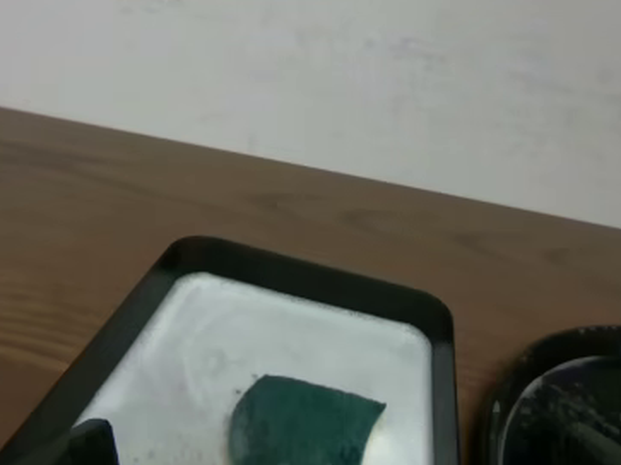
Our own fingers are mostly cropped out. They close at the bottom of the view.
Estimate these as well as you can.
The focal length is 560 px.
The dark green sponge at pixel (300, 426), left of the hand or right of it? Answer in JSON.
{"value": "left"}
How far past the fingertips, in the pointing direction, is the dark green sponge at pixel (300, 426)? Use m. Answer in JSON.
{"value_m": 0.129}
